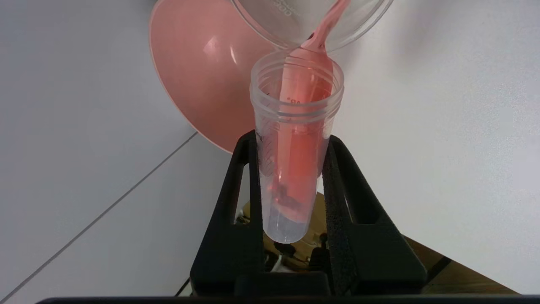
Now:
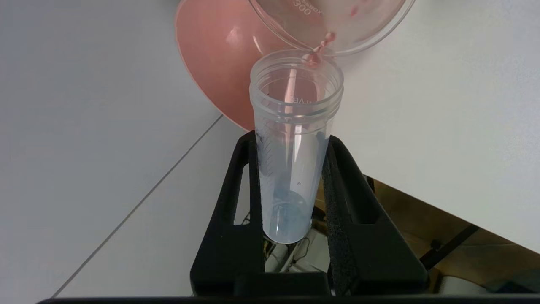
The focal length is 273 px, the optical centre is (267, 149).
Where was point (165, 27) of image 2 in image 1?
[140, 35]
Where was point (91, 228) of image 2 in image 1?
[32, 251]
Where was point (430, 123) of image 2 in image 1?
[407, 145]
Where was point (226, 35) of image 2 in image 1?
[203, 44]
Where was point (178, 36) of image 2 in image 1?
[151, 40]
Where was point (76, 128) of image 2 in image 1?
[24, 132]
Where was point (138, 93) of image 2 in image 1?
[104, 101]
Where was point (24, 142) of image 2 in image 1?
out of view
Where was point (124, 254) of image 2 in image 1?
[71, 283]
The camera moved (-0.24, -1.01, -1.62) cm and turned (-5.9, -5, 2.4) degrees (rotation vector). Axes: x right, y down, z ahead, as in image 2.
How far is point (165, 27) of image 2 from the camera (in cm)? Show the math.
Match in image 1: (140, 35)
Lens distortion: small
Corrected for the turn = (140, 35) rotated by (5.9, 5, -2.4) degrees = (157, 11)
Shift in y = 11 - 27 = -16 px
Pixels from centre = 11 - 149 = -138 px
Depth = (focal length * move down - pixels from centre * move ahead) / shift = (273 * (-1.01) - (-138) * (-1.62)) / (-16) = (-275.73 - 223.56) / (-16) = -499.29 / (-16) = 31.2 cm
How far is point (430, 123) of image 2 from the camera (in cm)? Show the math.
Match in image 1: (407, 145)
Lens distortion: small
Corrected for the turn = (407, 145) rotated by (5.9, 5, -2.4) degrees = (439, 109)
Shift in y = 109 - 123 = -14 px
Pixels from centre = 109 - 149 = -40 px
Depth = (focal length * move down - pixels from centre * move ahead) / shift = (273 * (-1.01) - (-40) * (-1.62)) / (-14) = (-275.73 - 64.8) / (-14) = -340.53 / (-14) = 24.3 cm
